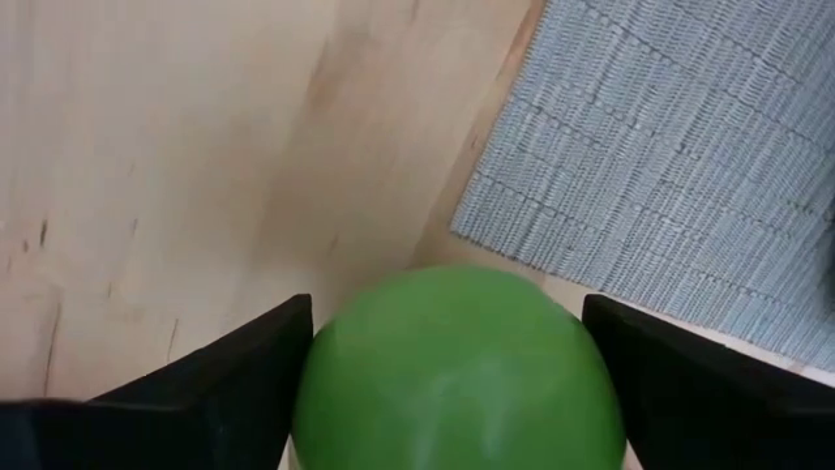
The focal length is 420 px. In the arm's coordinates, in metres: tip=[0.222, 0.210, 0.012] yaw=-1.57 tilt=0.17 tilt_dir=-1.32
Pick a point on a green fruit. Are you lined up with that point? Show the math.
Green fruit: at (455, 379)
Spot straight below the gripper: (455, 309)
Offset right in the image ≈ -0.010 m
Offset up in the image ≈ 0.006 m (measured parallel to the ground, though from here the point appears below the landing spot)
Image right, in the arm's axes = (cos(yaw), sin(yaw)) = (cos(-1.57), sin(-1.57)) = (0.001, -1.000)
Image up, in the arm's axes = (-sin(yaw), cos(yaw)) = (1.000, 0.001)
Move = offset right × image right + offset up × image up = -0.010 × (0.001, -1.000) + 0.006 × (1.000, 0.001) = (0.006, 0.010) m
New position = tip + move = (0.222, 0.210) + (0.006, 0.010) = (0.228, 0.220) m
Distance to move = √(0.006² + 0.010²) = 0.012 m
Lined up (within 0.02 m)? 0.012 < 0.02, so yes
